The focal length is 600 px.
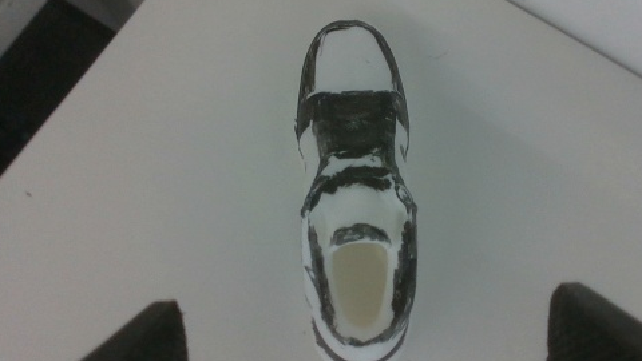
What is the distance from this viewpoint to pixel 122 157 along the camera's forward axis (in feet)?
1.072

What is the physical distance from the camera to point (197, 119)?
331 mm

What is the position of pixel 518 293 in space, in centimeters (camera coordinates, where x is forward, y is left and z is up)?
(30.7, -10.1, -5.8)

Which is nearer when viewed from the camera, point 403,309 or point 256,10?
point 403,309

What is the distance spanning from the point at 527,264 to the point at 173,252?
0.183 meters

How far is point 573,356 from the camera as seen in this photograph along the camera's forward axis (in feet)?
0.344

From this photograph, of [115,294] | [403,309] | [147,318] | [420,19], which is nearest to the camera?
[147,318]

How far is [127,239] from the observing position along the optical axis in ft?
1.036

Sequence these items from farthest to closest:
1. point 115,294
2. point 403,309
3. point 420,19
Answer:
point 420,19
point 115,294
point 403,309

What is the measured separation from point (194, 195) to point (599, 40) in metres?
0.245

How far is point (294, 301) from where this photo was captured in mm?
307

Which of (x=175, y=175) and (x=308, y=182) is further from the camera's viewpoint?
(x=175, y=175)

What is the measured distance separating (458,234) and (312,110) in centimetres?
10.5

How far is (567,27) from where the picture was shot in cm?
34.7

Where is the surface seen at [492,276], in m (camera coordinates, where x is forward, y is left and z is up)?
(0.309, -0.089, -0.049)

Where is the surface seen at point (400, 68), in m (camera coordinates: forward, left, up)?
(0.337, -0.045, 0.063)

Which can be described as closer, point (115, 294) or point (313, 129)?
point (313, 129)

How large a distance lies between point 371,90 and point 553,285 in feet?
0.461

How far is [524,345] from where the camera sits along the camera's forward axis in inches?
11.82

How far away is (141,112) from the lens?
333mm

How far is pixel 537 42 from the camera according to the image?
0.340 metres

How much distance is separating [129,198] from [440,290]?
168 millimetres

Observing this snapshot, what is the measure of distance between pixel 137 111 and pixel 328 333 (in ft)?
0.543
